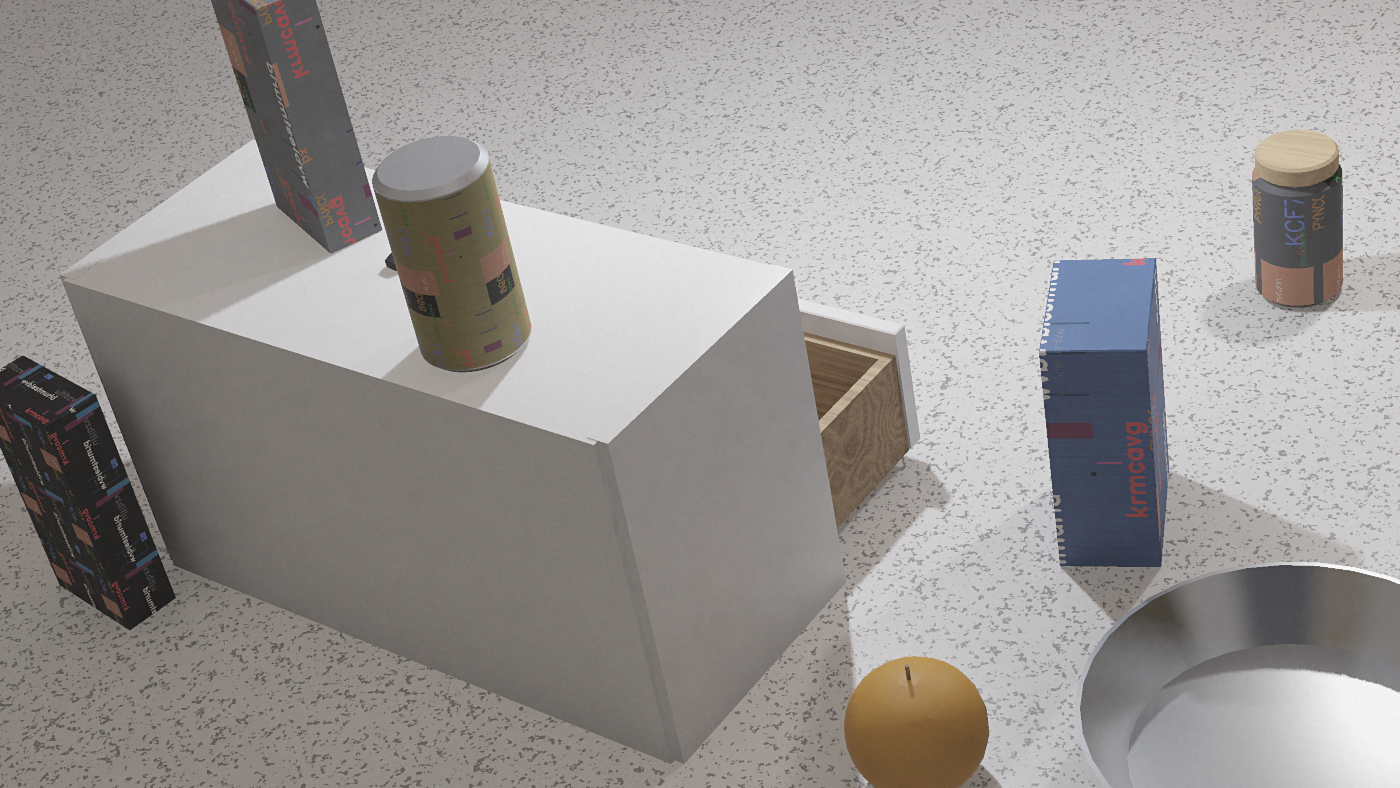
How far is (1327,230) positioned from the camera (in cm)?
159.6

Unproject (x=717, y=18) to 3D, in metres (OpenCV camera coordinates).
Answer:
(0.017, -0.356, 2.168)

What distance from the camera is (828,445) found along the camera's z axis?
146.5 cm

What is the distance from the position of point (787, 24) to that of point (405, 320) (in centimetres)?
86.5

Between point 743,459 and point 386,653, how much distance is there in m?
0.307

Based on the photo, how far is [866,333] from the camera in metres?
1.513

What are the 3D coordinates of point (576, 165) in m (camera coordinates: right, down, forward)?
(-0.107, -0.198, 1.982)

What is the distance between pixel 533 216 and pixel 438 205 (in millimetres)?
203

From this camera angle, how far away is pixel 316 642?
1516 millimetres

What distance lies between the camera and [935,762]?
1267 mm

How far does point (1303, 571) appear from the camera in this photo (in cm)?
135.1

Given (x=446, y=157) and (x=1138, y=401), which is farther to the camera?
(x=1138, y=401)

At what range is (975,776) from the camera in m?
1.319

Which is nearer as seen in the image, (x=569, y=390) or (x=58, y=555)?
(x=569, y=390)

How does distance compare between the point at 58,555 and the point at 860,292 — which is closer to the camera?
the point at 58,555

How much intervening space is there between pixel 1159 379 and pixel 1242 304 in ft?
0.807

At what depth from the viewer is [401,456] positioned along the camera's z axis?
4.434 feet
